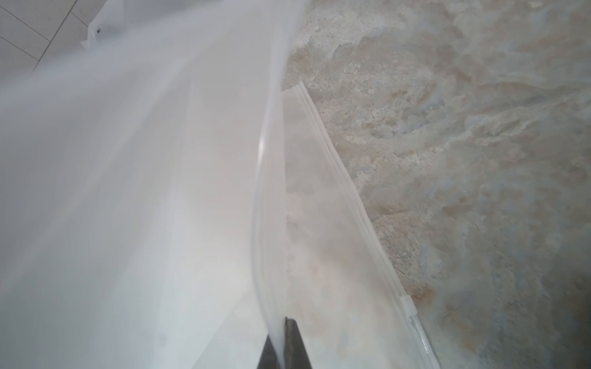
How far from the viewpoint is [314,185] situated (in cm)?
20.5

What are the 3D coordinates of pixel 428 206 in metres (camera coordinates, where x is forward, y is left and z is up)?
(0.173, -0.099, -0.016)

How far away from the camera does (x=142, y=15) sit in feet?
0.93

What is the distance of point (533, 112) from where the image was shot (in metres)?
0.17

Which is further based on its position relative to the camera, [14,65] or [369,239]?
[14,65]

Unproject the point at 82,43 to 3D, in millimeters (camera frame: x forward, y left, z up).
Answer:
(424, 407, 250)

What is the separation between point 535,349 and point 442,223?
0.08 m

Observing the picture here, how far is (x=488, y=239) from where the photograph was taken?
0.16 m

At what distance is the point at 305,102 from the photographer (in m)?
0.23

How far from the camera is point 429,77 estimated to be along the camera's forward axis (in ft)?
0.66

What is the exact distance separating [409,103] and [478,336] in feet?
0.54

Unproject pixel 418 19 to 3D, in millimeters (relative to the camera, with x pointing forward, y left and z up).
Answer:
(220, -109, 136)

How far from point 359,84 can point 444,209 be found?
12.5 centimetres

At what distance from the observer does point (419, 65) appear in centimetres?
20.7

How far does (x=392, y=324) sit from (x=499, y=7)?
24.5cm

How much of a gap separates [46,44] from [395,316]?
64.9 centimetres

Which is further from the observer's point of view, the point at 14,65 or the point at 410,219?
the point at 14,65

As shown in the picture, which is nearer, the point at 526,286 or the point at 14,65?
the point at 526,286

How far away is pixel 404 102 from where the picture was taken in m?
0.20

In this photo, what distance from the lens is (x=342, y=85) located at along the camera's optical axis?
8.93 inches

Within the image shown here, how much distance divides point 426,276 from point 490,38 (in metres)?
0.18
